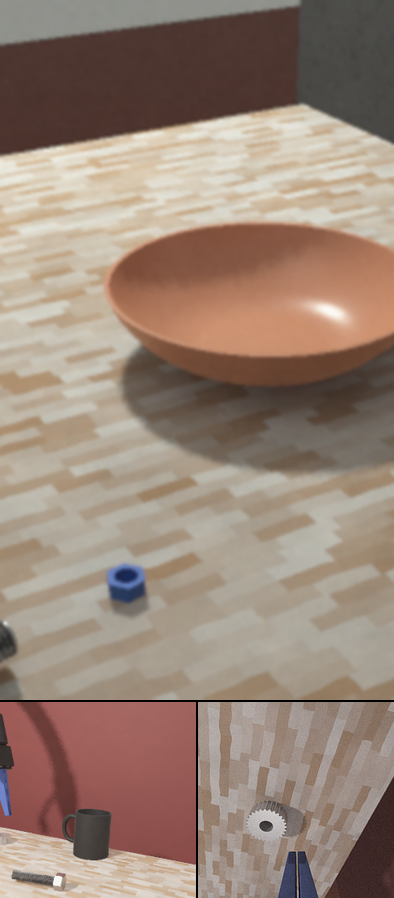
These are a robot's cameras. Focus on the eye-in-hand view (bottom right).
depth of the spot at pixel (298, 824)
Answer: approx. 18.9 centimeters
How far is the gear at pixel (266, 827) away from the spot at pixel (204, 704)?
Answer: approx. 12.5 centimeters
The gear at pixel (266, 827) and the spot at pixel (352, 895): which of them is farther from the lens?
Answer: the spot at pixel (352, 895)
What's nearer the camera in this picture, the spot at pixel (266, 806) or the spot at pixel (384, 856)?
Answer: the spot at pixel (266, 806)
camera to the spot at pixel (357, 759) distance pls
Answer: approx. 15.0 centimeters
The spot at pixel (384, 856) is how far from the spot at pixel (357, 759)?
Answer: approx. 46.4 centimeters
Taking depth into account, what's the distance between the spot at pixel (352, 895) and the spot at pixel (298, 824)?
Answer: approx. 59.5 centimeters
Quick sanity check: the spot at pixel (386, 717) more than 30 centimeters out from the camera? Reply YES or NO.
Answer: NO
